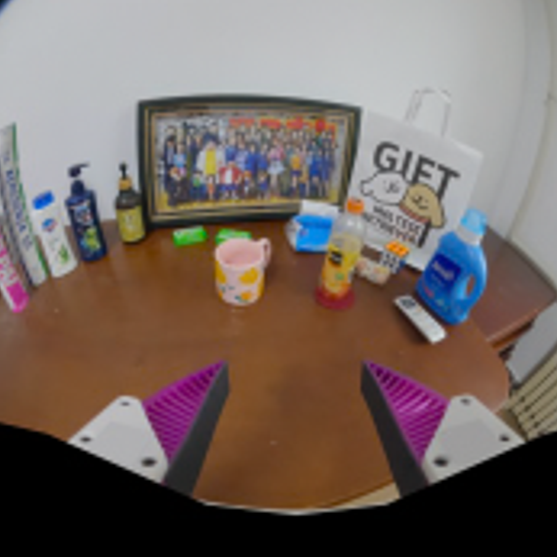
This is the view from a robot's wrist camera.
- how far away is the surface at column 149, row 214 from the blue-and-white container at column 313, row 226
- Approximately 0.437 metres
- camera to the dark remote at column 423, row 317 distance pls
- Approximately 0.534 metres
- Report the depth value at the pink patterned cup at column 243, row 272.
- Approximately 0.490 metres
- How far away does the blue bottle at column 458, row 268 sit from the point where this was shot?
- Approximately 0.490 metres
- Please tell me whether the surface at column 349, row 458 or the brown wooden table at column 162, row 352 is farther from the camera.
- The brown wooden table at column 162, row 352
